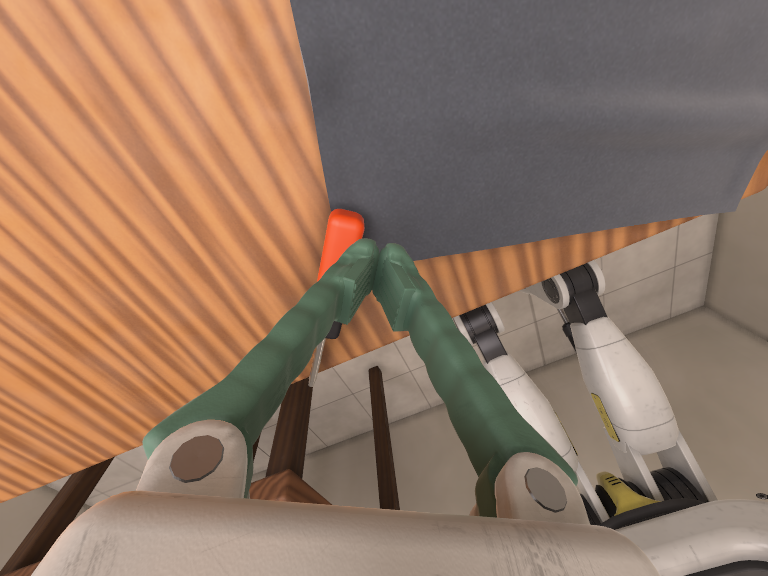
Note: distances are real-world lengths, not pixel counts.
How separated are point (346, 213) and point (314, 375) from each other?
17.8 cm

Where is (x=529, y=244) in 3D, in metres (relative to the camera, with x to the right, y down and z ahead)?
(0.136, -0.041, 0.289)

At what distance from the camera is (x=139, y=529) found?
0.04m

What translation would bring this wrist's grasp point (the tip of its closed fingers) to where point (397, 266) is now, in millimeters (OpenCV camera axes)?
(11, 2, -23)

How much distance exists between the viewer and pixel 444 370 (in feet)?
0.37

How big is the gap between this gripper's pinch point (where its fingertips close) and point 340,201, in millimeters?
94

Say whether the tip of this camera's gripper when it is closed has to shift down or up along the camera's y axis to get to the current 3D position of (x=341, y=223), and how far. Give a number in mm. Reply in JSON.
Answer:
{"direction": "up", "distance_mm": 35}

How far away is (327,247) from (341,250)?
1.1cm

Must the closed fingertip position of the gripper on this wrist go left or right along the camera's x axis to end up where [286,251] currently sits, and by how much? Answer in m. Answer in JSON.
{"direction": "left", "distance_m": 0.080}

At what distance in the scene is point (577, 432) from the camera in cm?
123.1

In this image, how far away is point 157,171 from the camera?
0.741 feet

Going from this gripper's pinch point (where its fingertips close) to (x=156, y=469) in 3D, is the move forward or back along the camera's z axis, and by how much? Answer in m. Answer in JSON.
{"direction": "back", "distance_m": 0.117}

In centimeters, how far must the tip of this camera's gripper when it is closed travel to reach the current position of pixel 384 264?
1.7

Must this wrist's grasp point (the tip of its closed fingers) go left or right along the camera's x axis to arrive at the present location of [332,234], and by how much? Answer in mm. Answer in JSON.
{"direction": "left", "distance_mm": 34}

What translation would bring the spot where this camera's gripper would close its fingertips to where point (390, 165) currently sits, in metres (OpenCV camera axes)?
(0.010, -0.081, 0.061)

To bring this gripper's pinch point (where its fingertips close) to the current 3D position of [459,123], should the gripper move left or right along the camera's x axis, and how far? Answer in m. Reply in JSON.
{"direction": "right", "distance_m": 0.059}

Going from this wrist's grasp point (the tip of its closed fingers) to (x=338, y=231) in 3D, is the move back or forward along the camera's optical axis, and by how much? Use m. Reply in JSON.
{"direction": "forward", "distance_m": 0.054}

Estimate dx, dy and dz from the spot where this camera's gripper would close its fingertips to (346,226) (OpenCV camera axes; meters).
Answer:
(-0.023, -0.033, 0.053)

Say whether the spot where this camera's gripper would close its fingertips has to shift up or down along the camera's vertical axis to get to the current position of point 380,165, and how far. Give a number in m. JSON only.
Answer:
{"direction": "up", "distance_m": 0.081}

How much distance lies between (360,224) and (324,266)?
0.04 metres
